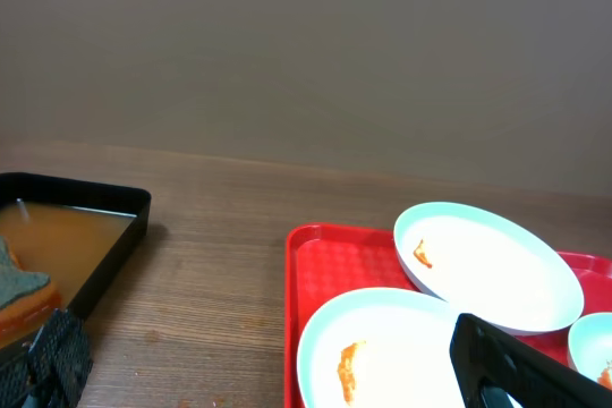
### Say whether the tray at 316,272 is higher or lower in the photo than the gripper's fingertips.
higher

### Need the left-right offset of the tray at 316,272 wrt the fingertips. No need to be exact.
5 centimeters right

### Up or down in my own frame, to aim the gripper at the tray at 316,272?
down

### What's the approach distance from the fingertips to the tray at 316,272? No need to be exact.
roughly 24 centimeters

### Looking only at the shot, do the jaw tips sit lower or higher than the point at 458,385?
higher

